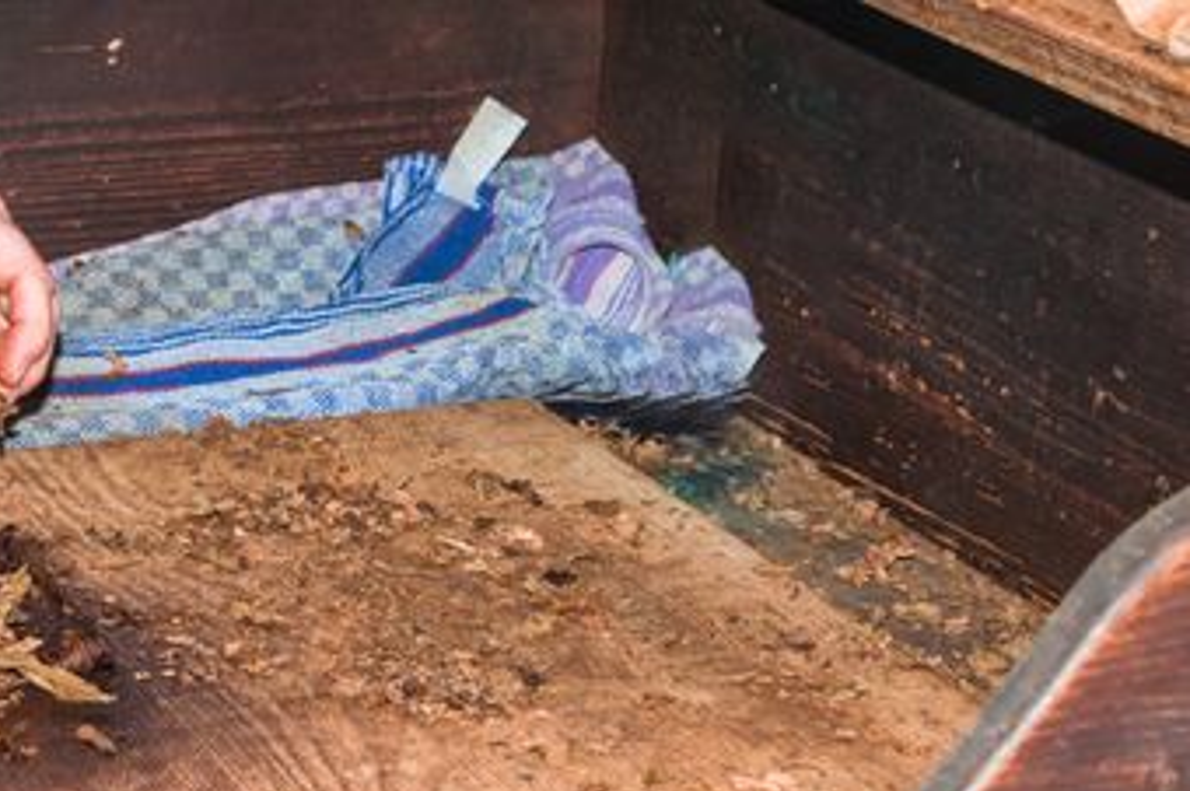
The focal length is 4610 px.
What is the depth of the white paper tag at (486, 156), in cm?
262.9
